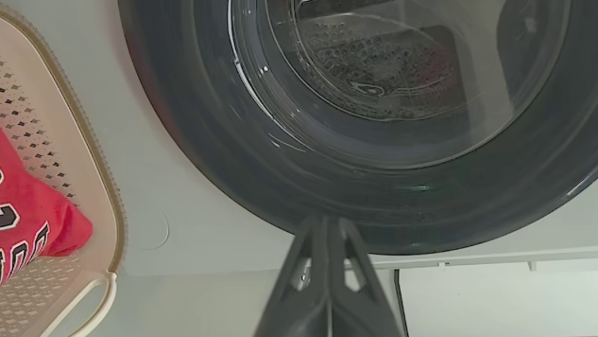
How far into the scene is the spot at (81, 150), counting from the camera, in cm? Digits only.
48.1
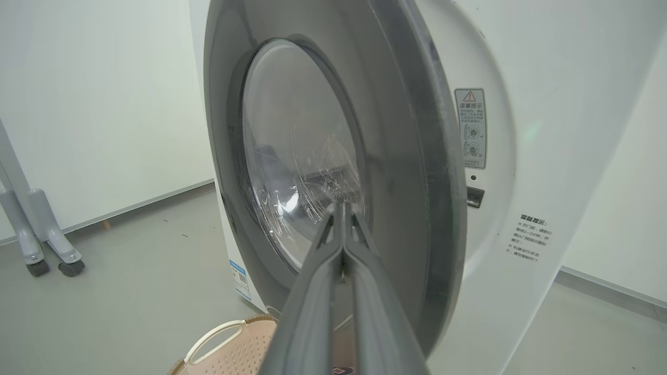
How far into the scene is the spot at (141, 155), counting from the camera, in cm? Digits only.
93.7
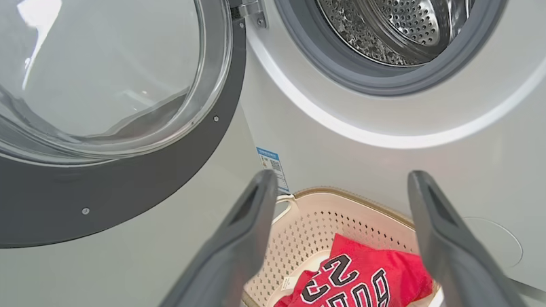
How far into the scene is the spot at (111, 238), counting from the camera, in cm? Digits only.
79.8
